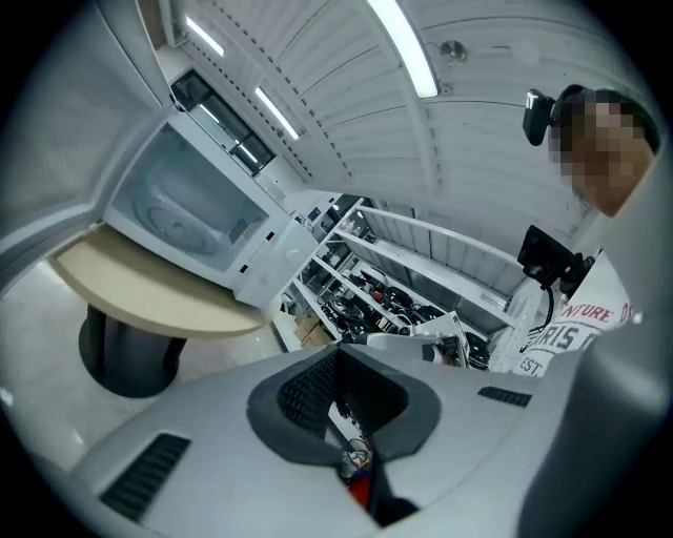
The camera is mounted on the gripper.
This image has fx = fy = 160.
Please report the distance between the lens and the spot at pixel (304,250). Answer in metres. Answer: 0.423
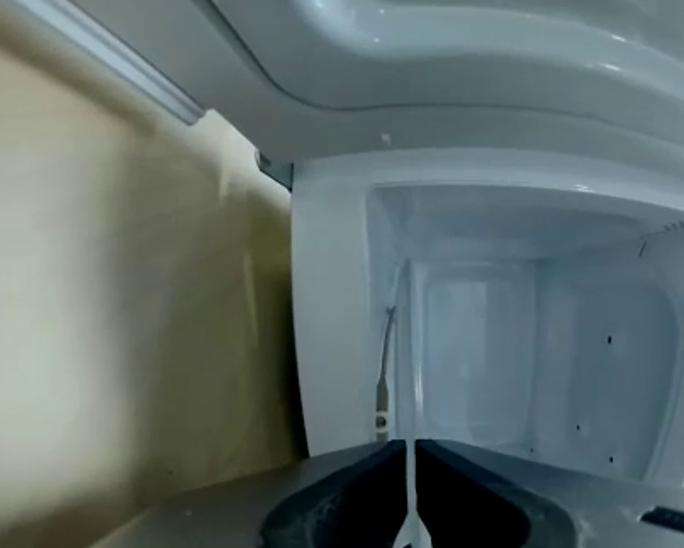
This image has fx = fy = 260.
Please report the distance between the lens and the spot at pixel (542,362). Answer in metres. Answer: 0.273
